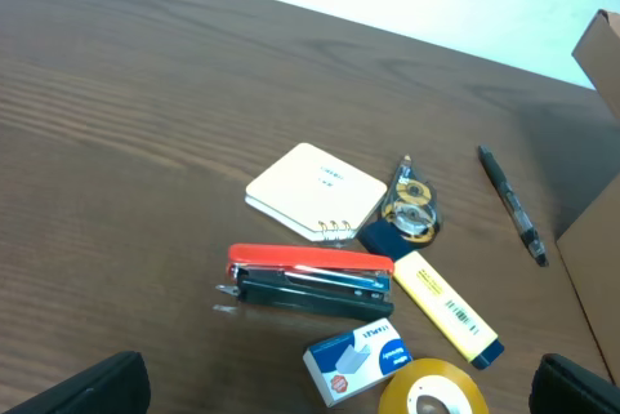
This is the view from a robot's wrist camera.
The longest side of the yellow highlighter is approximately 11.5 cm.
